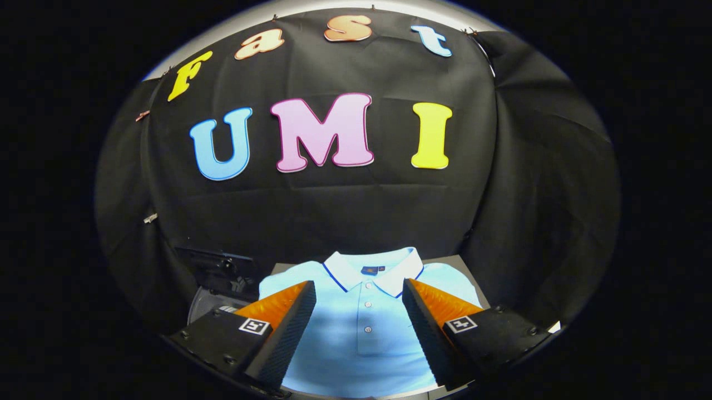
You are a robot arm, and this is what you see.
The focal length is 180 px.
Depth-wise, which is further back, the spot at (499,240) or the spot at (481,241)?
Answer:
spot at (481,241)
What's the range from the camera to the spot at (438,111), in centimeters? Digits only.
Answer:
56.6
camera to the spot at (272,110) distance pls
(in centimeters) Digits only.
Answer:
50.9
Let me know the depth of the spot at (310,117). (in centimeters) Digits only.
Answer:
54.4
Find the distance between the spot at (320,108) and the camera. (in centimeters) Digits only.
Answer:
53.5
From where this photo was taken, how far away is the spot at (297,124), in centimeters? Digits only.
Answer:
54.8
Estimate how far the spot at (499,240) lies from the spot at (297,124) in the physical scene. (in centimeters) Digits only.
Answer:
98.2
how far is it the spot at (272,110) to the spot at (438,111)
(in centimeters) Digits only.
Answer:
61.8
